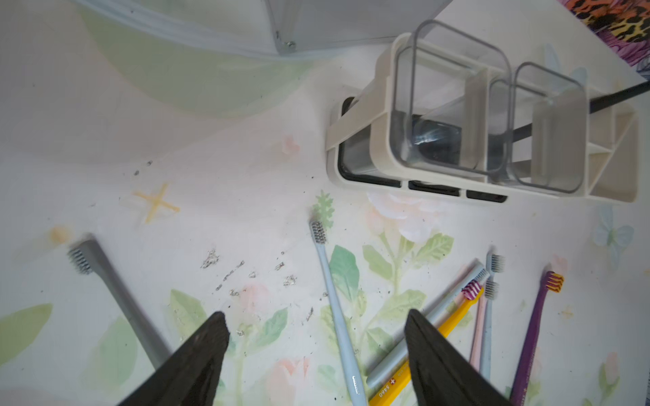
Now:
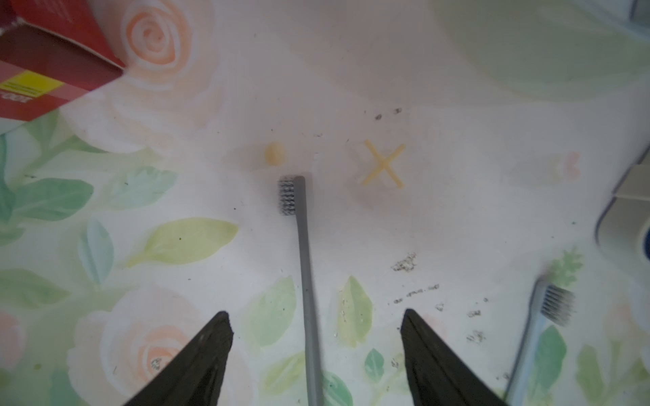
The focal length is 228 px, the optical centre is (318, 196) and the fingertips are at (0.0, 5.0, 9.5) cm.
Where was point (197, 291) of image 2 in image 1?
[36, 375]
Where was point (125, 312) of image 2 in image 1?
out of view
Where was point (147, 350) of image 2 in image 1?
out of view
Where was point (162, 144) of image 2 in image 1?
out of view
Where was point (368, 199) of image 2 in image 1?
[156, 229]
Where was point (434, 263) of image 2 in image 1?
[231, 246]
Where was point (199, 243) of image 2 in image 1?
[20, 333]
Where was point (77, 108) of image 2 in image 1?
out of view
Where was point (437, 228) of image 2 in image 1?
[221, 224]
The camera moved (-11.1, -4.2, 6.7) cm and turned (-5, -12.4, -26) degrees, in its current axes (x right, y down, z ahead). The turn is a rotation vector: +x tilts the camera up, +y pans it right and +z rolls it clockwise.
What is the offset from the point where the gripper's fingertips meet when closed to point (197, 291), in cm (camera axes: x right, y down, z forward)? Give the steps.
Match in image 1: (36, 375)
Lens distortion: small
With the camera's turn undone = (36, 375) rotated by (5, 12.4, 26) degrees = (111, 217)
Shift in x = 111 − 197 = -86 px
Pixels from centre = 111 − 318 = -207 px
Depth = (focal length × move right − pixels from centre × move ahead) ÷ shift = (228 × (-11.1) − (-207) × 6.7) ÷ (-86) = (-2530.8 − (-1386.9)) ÷ (-86) = -1143.9 ÷ (-86) = 13.3 cm
Right of the camera ≈ -7.0 cm
Down from the camera ≈ 5.2 cm
From the fingertips = (right, down, depth) − fingertips = (-7.0, 5.2, 13.3) − (0.0, 5.0, 9.5) = (-7.0, 0.2, 3.8) cm
Between the fingers? no
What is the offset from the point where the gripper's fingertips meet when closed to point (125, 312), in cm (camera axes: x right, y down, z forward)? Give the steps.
Match in image 1: out of view, so can't triangulate
Estimated depth ≈ 13.5 cm
Right of the camera ≈ -11.4 cm
Down from the camera ≈ 6.5 cm
From the fingertips = (right, down, depth) − fingertips = (-11.4, 6.5, 13.5) − (0.0, 5.0, 9.5) = (-11.4, 1.5, 4.0) cm
Between the fingers? no
